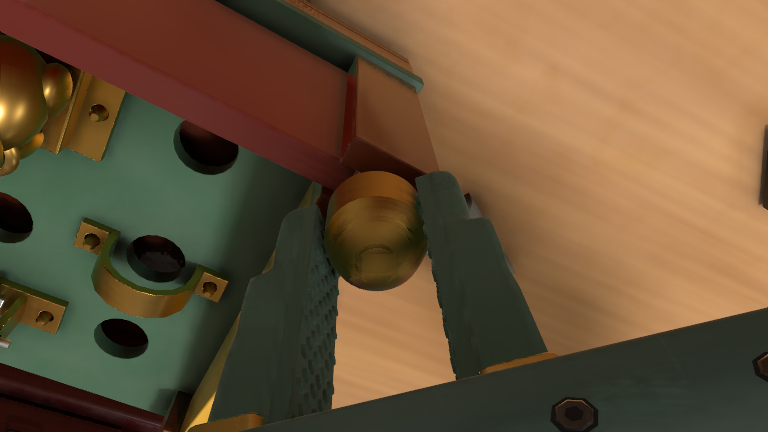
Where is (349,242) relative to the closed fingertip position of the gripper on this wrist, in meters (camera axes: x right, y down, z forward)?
(-0.006, 0.005, -0.021)

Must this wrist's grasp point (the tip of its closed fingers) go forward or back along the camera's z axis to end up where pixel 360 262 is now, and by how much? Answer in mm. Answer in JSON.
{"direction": "back", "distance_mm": 20}

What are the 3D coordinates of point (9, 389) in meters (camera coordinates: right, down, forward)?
(-0.932, 0.432, 1.363)

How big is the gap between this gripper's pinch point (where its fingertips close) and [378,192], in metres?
0.018

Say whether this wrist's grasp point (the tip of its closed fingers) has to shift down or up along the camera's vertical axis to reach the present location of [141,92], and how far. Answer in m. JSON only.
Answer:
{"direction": "up", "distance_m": 0.034}

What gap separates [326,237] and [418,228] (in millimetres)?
23

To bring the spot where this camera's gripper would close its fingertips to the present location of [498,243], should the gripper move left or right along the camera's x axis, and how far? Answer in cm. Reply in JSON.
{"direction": "right", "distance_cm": 2.5}

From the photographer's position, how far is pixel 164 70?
0.478 ft

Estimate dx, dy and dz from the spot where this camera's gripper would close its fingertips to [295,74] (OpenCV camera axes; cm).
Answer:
(-3.0, -5.3, 4.9)

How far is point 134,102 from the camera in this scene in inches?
9.71

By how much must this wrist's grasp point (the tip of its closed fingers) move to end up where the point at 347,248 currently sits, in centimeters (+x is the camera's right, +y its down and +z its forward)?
(-0.7, 0.7, -2.0)

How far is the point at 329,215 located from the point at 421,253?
2.6 cm

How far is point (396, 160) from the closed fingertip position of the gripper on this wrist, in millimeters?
18

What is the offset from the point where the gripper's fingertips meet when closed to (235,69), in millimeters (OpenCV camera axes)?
(-45, -48, 21)

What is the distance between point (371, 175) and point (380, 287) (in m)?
0.030

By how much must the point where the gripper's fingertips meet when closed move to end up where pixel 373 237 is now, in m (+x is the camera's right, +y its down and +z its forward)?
(0.000, 0.004, -0.022)

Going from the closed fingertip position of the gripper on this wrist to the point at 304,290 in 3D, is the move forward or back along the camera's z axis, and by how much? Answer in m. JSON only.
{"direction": "back", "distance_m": 0.038}

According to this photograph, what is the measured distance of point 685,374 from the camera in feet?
0.187

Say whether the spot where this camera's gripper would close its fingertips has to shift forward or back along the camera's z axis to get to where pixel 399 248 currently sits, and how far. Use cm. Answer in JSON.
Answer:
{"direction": "back", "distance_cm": 2.1}

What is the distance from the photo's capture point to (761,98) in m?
0.308
